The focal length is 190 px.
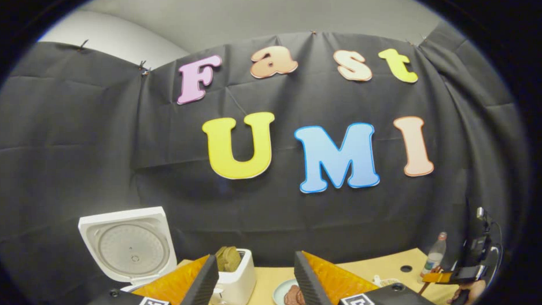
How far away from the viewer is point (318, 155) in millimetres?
775

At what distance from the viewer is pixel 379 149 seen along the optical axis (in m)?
0.708

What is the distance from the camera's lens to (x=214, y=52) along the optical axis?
3.193 ft

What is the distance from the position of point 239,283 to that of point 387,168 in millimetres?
763

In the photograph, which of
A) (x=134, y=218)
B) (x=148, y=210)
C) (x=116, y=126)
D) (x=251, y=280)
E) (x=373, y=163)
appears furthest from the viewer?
(x=116, y=126)

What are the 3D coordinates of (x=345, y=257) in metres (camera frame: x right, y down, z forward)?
(0.374, 0.545, 0.696)

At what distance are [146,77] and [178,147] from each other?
0.744 metres

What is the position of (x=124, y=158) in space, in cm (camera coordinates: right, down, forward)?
(-85.7, 1.0, 83.4)

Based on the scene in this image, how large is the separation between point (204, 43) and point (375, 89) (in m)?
2.397

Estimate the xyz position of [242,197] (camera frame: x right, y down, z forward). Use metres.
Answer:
(-0.130, 0.236, 0.820)

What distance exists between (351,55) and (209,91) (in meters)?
0.797

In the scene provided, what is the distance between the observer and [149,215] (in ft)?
1.220

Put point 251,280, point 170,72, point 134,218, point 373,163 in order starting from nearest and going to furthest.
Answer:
point 134,218 → point 251,280 → point 373,163 → point 170,72

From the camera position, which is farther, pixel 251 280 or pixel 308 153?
pixel 308 153

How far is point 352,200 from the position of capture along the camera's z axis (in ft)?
2.372

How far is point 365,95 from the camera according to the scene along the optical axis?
74.5cm

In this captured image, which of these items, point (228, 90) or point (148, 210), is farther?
point (228, 90)

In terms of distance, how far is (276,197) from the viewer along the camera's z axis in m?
0.794

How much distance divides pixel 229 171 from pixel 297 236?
0.471 metres

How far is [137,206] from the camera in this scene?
33.50 inches

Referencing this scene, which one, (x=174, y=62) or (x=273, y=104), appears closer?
(x=273, y=104)

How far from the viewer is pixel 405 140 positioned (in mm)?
665

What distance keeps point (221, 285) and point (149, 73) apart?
1510mm
